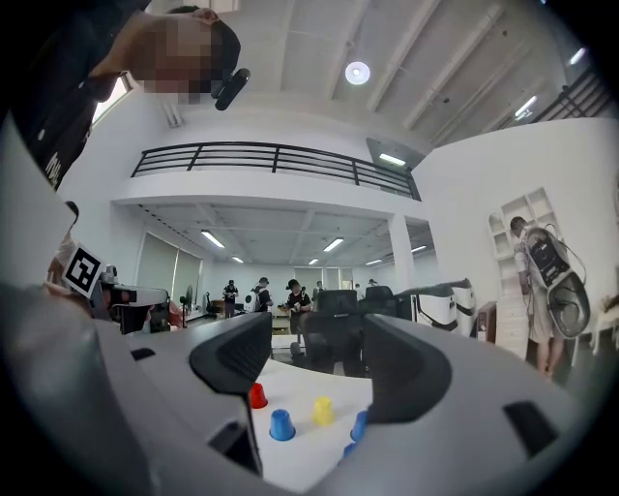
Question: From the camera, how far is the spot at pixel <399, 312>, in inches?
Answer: 58.7 inches

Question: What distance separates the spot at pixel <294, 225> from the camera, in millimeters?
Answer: 3257 millimeters

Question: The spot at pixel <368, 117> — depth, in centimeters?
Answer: 331.1 centimeters

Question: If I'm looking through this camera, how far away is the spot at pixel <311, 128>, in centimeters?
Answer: 282.2 centimeters

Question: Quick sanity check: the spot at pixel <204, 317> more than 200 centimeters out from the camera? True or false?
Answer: true

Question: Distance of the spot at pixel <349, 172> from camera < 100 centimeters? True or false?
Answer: false

